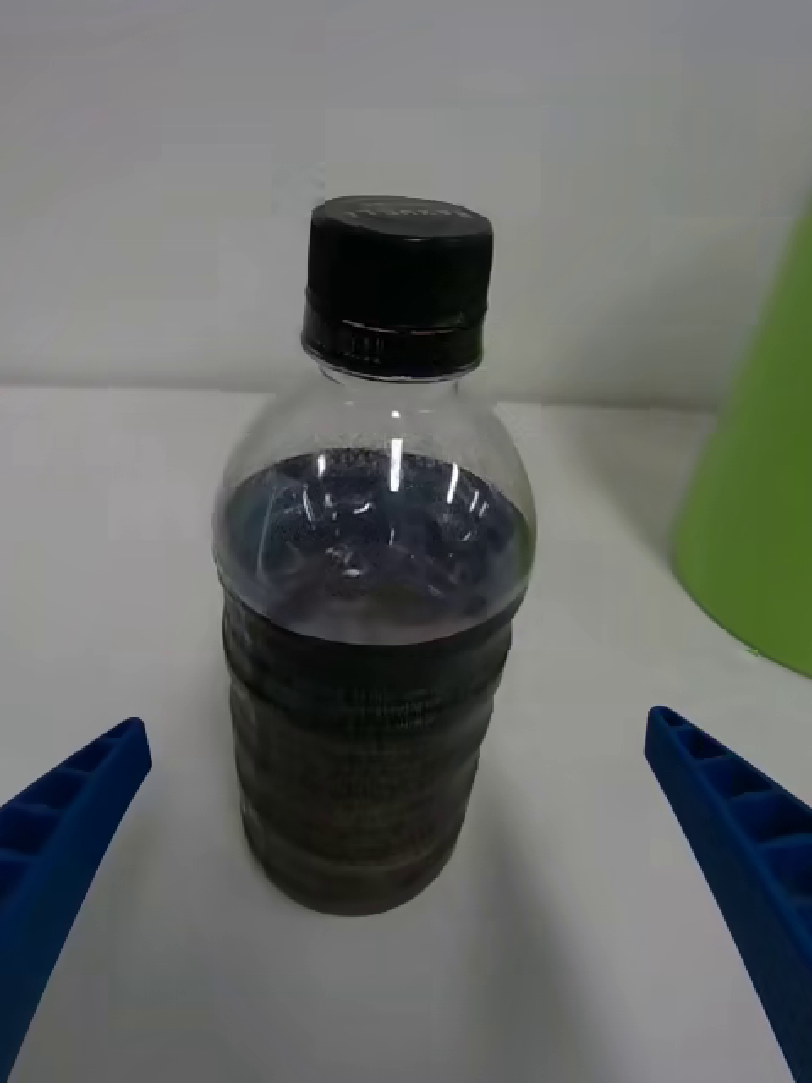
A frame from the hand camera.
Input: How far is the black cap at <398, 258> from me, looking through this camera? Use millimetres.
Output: That's 99 mm.
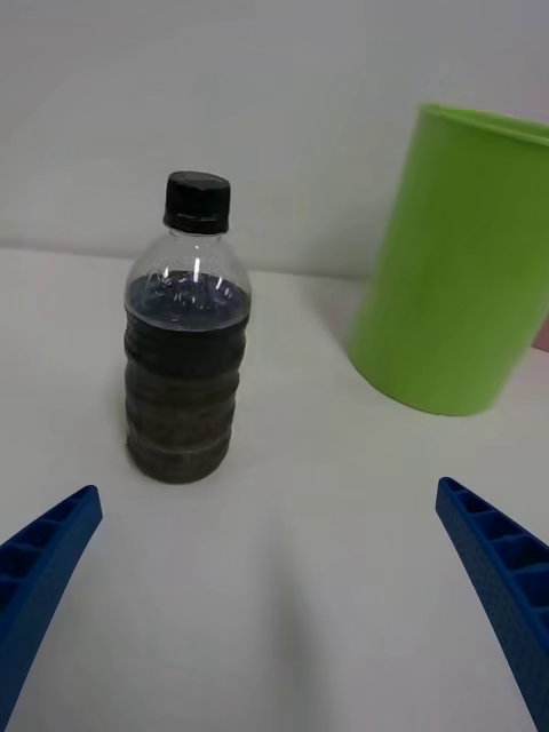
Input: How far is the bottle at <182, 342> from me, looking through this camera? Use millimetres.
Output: That's 230 mm.
